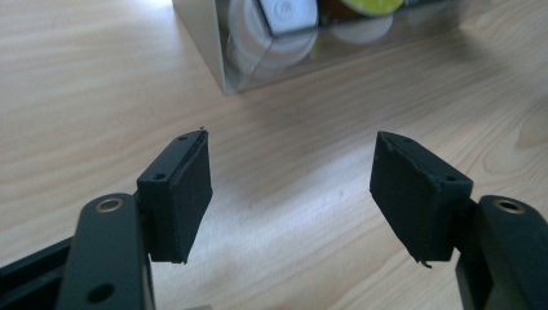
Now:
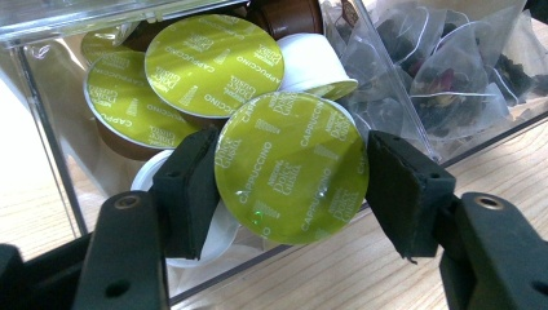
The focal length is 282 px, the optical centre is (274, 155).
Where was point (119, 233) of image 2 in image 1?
on the gripper
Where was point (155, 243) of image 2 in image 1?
on the gripper
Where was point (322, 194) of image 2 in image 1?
out of view
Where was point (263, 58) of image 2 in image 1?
out of view
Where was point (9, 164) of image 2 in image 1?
[78, 24]
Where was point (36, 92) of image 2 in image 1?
out of view
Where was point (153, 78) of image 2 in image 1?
out of view
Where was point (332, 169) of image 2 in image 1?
out of view
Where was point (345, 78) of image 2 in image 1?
out of view
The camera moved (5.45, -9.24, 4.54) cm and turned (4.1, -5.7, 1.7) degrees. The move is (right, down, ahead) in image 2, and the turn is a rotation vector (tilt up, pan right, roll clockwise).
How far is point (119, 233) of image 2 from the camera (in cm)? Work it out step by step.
Same point in image 1: it moves with the camera, so can't triangulate
Depth: about 5.9 cm
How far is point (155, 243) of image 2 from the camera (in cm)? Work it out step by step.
Same point in image 1: it moves with the camera, so can't triangulate
Depth: about 5.6 cm
